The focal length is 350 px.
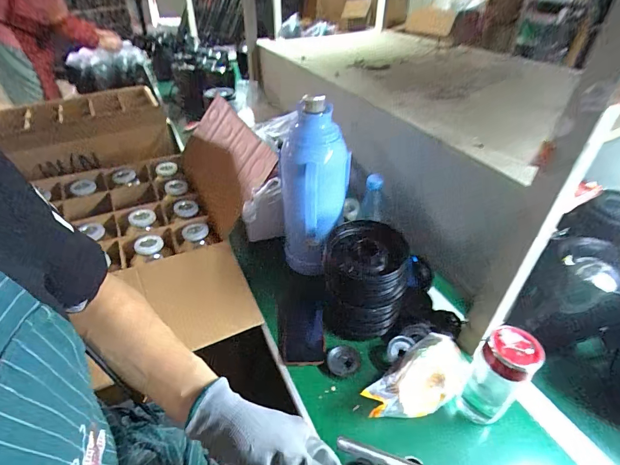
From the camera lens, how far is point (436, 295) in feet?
2.43

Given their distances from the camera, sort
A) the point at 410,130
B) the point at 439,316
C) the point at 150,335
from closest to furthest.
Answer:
the point at 150,335 → the point at 439,316 → the point at 410,130

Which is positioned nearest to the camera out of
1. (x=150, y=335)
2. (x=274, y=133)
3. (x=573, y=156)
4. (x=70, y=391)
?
(x=70, y=391)

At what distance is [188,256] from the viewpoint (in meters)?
0.78

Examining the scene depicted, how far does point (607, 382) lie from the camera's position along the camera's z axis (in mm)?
603

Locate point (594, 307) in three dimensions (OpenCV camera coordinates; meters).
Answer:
(0.494, 0.130, 0.612)

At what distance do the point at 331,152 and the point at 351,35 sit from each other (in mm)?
1295

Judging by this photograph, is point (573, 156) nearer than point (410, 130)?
Yes

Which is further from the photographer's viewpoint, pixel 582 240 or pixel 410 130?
pixel 410 130

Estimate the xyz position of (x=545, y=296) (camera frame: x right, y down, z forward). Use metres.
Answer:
(0.437, 0.119, 0.655)

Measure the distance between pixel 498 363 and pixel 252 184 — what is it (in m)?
0.60

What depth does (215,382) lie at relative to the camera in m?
0.34

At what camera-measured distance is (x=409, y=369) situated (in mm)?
557

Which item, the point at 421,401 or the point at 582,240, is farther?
the point at 582,240

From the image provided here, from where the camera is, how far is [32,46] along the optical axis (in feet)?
6.60

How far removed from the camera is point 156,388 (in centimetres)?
35.1

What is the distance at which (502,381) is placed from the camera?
52.6cm

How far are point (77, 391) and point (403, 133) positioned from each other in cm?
74.9

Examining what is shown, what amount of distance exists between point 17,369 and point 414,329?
1.893ft

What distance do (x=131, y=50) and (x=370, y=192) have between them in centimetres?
203.0

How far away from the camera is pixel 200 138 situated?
1.03 meters

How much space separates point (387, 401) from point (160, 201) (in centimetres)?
71.5

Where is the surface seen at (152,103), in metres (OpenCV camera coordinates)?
(-0.576, -0.474, 1.293)
